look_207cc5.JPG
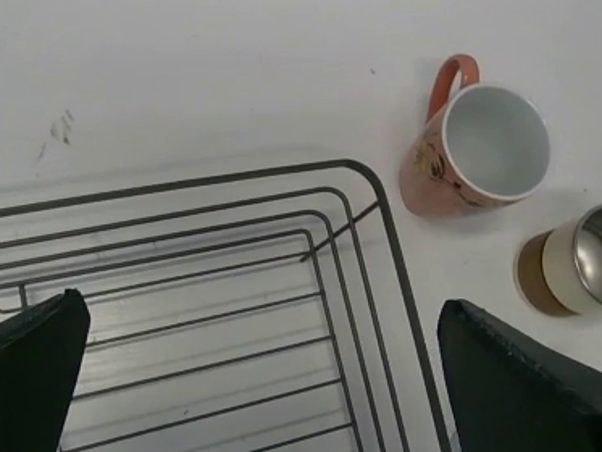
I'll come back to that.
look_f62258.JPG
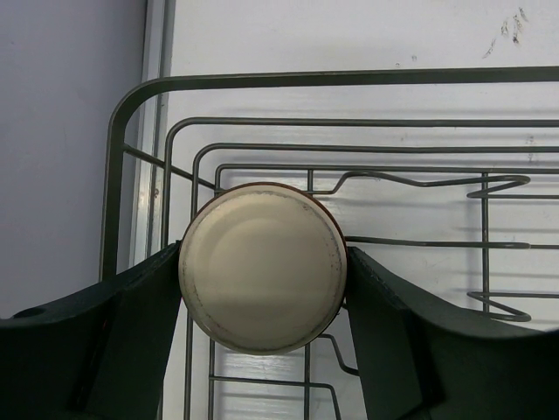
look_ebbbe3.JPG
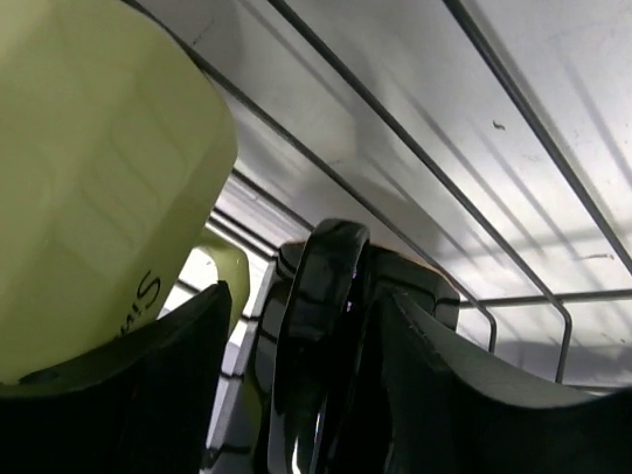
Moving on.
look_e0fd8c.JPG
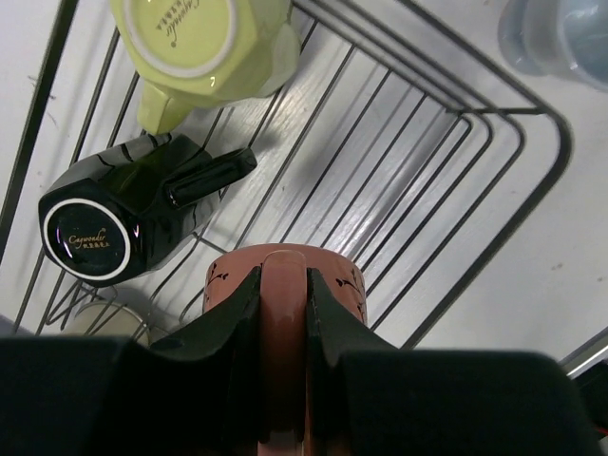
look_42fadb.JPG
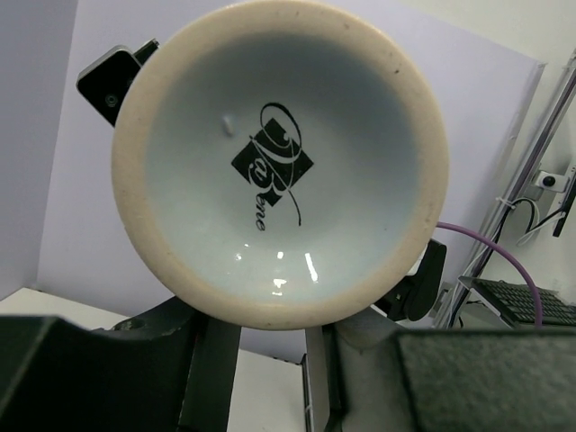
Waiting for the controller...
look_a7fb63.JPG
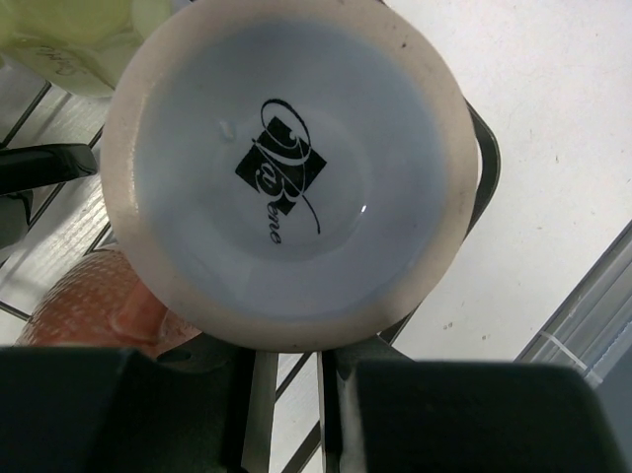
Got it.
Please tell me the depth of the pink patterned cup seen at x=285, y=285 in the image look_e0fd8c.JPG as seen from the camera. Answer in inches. I'd estimate 4.4 inches.
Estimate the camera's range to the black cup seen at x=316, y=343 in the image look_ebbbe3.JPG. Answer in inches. Around 4.8 inches.
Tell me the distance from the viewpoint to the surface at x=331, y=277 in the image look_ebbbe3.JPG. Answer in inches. About 4.9 inches.
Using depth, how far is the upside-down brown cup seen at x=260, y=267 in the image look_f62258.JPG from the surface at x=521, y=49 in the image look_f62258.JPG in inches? I get 9.9 inches.
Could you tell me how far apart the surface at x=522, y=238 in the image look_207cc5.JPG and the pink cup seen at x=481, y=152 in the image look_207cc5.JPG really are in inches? Around 3.8 inches, point to point.
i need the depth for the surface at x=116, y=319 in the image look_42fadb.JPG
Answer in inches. Around 32.7 inches.
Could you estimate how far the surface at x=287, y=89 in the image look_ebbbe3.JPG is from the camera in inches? It's about 5.8 inches away.
